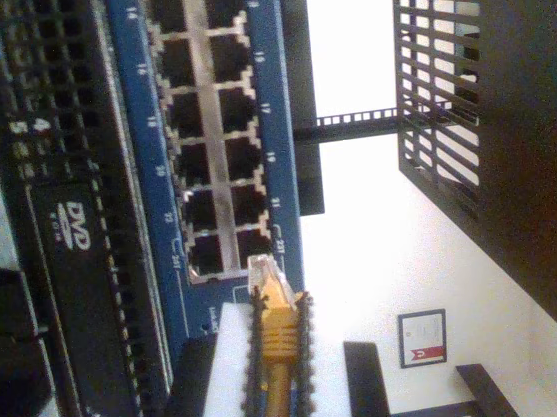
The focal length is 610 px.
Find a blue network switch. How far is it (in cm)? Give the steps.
Pixel: (195, 18)
Opposite edges: (136, 154), (290, 125)
Apparent size = √((290 - 136)² + (154 - 125)²) = 157 px
Real size ≈ 4.3 cm
Distance from the camera = focal length × real size / apparent size = 610 × 4.3 / 157 = 16.7 cm
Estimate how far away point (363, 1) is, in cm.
203.1
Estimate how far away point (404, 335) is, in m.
2.675
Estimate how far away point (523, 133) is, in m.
0.351
